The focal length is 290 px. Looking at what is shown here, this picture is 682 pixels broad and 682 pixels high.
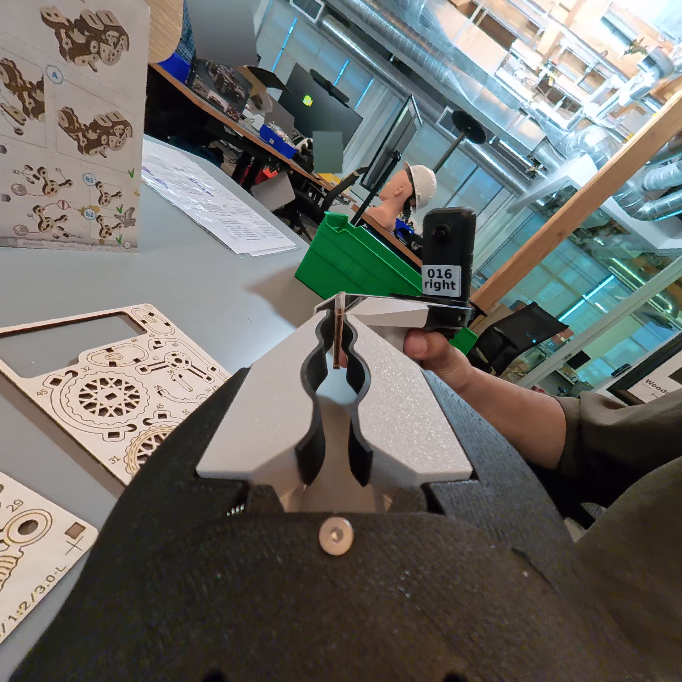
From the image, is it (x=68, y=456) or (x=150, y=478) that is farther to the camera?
(x=68, y=456)

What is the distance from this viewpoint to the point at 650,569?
0.206 metres

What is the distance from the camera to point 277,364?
9.7 centimetres

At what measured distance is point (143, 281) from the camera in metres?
0.222

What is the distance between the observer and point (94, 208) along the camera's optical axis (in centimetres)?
20.5

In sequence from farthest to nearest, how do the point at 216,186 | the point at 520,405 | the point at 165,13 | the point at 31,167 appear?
the point at 216,186
the point at 520,405
the point at 165,13
the point at 31,167

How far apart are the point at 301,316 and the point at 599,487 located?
1.250 ft

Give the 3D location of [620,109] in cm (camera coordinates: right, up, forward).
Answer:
(286.2, 237.0, 293.5)

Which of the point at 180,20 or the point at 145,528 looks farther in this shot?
the point at 180,20

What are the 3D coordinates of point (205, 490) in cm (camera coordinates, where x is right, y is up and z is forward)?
(-2.9, -3.2, 6.1)

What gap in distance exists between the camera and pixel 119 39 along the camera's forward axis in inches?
7.16

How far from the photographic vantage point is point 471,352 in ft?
6.778

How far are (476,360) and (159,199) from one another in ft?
6.954

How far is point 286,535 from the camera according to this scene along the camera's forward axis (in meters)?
0.050

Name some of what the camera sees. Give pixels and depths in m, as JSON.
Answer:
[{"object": "rectangular cut-out", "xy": [107, 380], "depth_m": 0.148}]

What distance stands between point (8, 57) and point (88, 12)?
55 mm

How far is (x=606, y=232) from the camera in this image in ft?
14.168

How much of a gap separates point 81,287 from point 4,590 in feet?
0.524
